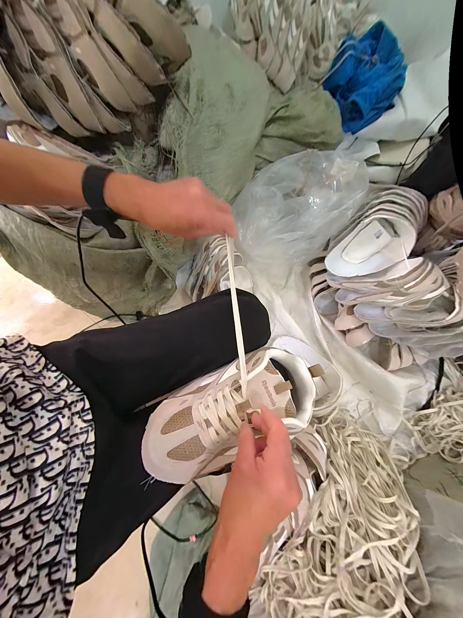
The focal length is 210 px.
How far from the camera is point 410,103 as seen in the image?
851 millimetres

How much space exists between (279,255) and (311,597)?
763mm

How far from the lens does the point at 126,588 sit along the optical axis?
529mm

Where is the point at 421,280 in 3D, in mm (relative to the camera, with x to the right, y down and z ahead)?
(435, -64, 479)

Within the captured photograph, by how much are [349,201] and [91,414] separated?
2.472ft

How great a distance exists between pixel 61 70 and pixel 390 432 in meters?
1.04

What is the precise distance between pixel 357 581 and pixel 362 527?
0.09 meters

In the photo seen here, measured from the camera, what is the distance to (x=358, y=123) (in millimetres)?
893

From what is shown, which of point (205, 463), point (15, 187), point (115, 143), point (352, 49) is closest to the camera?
point (15, 187)

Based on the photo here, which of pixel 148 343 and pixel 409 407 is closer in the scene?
pixel 148 343

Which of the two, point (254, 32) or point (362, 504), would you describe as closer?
point (362, 504)

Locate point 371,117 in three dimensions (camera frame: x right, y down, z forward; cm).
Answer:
(58.8, -80.3, 88.0)

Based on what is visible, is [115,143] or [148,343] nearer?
[148,343]

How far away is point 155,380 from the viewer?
0.31 meters

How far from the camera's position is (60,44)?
32.0cm

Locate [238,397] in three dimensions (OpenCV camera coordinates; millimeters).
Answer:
(9, 116, 275)

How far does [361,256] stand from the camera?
0.63 m

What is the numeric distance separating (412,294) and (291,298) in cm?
32.6

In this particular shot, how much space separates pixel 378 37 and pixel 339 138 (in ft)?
1.51

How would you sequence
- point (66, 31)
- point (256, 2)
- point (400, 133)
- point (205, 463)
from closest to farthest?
point (205, 463)
point (66, 31)
point (256, 2)
point (400, 133)

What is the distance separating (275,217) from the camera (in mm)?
683

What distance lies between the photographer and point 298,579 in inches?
16.04

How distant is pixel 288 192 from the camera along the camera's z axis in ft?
2.51
